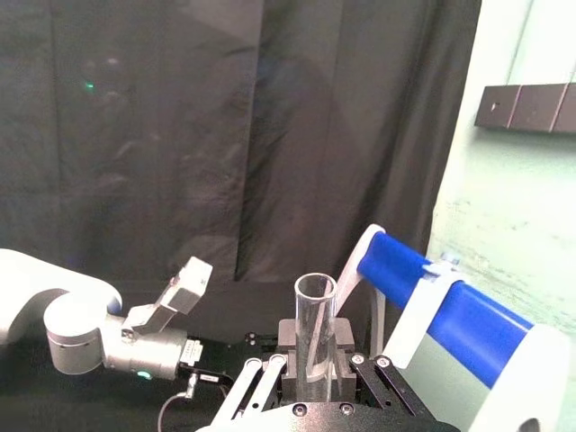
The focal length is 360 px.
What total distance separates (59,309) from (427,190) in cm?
80.0

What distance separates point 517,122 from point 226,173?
0.604m

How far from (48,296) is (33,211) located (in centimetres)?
38.9

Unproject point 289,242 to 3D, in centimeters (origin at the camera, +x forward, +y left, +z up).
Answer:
(90.4, -0.5, -6.6)

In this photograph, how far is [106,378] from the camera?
20.03 inches

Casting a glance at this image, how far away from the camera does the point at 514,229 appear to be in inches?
28.40

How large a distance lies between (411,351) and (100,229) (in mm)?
660

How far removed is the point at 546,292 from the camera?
656mm

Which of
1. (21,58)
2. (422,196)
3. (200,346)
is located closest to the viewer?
(200,346)

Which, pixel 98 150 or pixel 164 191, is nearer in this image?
pixel 98 150

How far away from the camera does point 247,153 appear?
31.15 inches

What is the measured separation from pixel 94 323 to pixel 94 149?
440mm

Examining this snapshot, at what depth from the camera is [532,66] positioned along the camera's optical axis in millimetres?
703

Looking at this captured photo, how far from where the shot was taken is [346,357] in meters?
0.159

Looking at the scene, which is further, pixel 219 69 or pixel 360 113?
pixel 360 113

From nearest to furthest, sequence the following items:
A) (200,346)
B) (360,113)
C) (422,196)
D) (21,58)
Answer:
(200,346), (21,58), (360,113), (422,196)

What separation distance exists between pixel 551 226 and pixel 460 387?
436mm

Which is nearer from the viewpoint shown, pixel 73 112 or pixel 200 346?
pixel 200 346

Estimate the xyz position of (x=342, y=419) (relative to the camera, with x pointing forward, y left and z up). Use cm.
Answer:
(11.5, -1.8, -6.7)

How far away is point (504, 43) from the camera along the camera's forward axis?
2.489 ft

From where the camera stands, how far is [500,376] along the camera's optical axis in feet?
0.994

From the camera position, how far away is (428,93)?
2.710ft

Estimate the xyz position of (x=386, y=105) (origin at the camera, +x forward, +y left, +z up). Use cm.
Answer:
(83.2, -23.4, 26.1)
